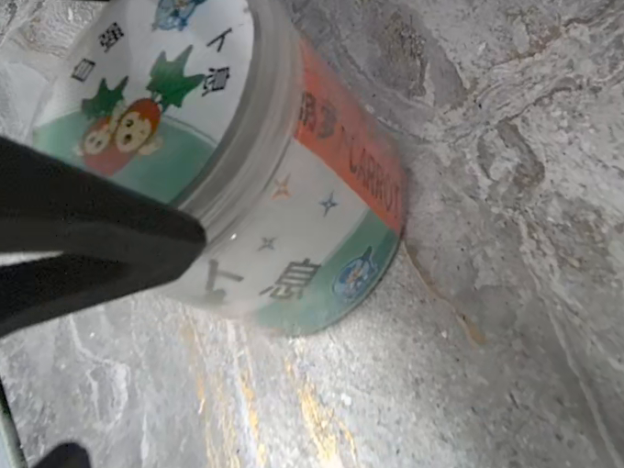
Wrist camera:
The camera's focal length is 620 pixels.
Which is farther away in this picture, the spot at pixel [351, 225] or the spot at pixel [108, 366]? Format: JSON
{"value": "spot at pixel [108, 366]"}
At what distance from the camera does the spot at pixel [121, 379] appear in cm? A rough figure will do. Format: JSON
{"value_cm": 25}
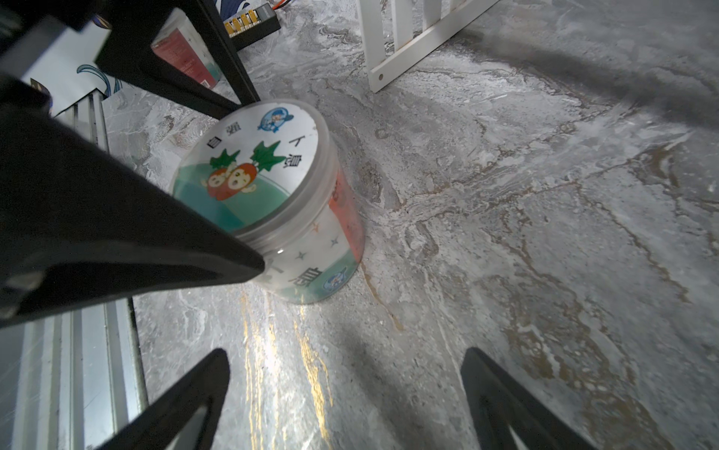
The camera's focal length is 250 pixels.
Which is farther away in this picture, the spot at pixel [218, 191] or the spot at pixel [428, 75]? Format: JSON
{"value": "spot at pixel [428, 75]"}
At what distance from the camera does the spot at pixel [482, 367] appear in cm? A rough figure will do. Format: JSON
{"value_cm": 8}
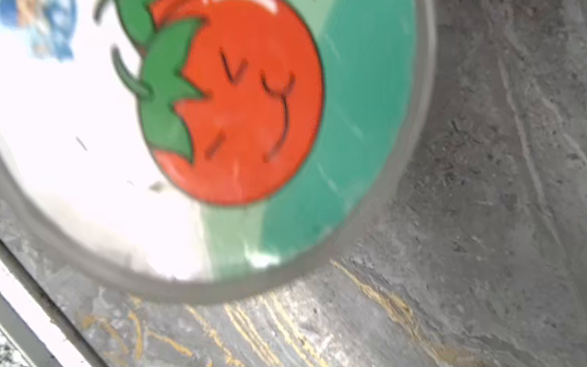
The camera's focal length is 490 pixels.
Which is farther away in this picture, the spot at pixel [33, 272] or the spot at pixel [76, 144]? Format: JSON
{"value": "spot at pixel [33, 272]"}
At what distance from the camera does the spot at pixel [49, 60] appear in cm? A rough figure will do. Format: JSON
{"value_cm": 8}
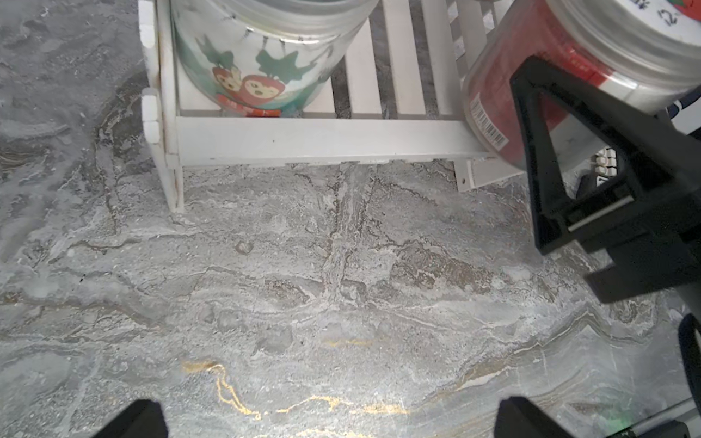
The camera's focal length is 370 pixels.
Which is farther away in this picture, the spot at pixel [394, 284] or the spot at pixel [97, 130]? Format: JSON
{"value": "spot at pixel [394, 284]"}
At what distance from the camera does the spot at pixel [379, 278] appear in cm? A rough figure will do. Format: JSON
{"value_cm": 35}
